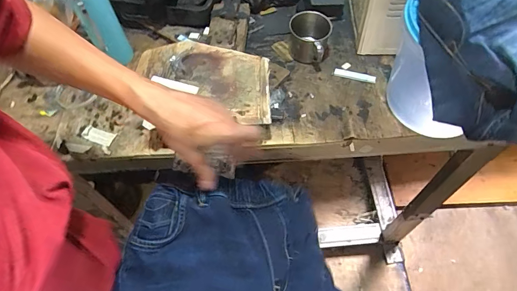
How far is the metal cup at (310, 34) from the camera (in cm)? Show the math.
Opposite edges: (310, 10), (310, 64)
Physical size ≈ 10.9 cm
Apparent size = 64 - 10 = 54 px
Focal length ≈ 350 px
Distance from the camera = focal length * physical size / apparent size = 350 * 10.9 / 54 = 70.6 cm
